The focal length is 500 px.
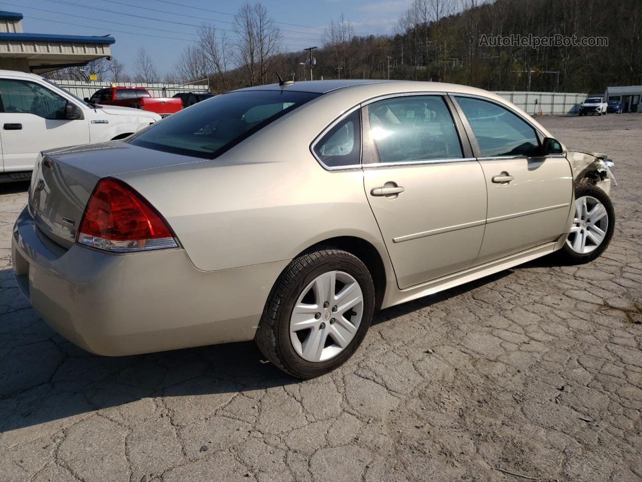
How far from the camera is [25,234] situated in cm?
266

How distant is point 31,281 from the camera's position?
8.03 ft

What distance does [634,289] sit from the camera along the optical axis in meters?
4.00

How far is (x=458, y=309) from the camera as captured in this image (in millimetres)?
3662

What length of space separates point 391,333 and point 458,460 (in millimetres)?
1203

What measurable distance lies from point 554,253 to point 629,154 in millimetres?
10905

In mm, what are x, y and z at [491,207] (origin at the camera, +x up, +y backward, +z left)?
(225, -3385, -1153)

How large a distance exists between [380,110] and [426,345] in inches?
57.4

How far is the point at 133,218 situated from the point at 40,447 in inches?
42.5

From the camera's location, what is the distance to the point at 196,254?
2172 millimetres

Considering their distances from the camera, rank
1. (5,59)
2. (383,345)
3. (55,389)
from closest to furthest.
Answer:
1. (55,389)
2. (383,345)
3. (5,59)

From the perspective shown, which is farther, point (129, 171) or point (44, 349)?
point (44, 349)

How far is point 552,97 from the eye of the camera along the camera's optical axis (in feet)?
186

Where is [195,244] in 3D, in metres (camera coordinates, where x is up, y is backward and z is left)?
(-0.01, -2.17, 0.54)

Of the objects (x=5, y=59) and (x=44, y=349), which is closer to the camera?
(x=44, y=349)

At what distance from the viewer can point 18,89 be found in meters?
7.43

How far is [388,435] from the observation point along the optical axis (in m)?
2.28

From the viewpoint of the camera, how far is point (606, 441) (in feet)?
7.34

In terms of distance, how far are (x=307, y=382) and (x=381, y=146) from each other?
139 cm

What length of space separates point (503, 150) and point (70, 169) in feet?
9.22

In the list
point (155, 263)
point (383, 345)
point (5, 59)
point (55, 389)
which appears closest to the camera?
point (155, 263)

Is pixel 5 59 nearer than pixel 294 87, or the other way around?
pixel 294 87

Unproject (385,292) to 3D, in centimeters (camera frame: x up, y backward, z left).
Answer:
(-31, -297, -39)
